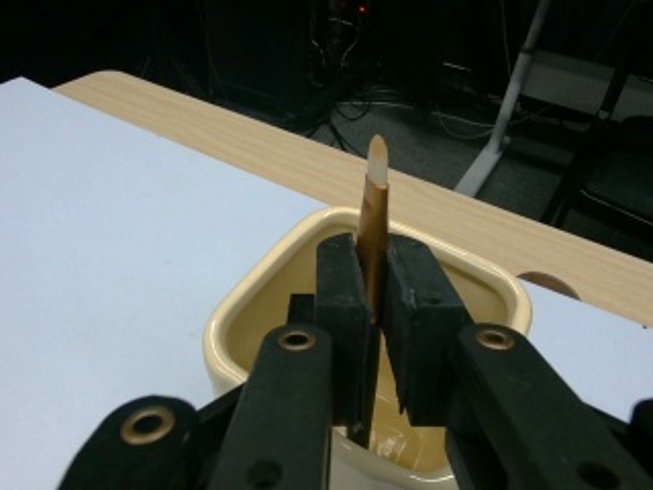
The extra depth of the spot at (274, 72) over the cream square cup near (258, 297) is 54.8 in.
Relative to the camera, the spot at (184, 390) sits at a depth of 8.9 in.
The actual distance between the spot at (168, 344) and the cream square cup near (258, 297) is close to 5.1 in.
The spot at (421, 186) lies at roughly 15.9 in from the camera.
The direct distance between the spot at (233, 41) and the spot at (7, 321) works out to 56.7 in.
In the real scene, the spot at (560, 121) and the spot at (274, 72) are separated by 44.6 in, point to point.
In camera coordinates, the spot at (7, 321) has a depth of 9.9 in.
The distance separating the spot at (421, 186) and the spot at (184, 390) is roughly 10.6 in.
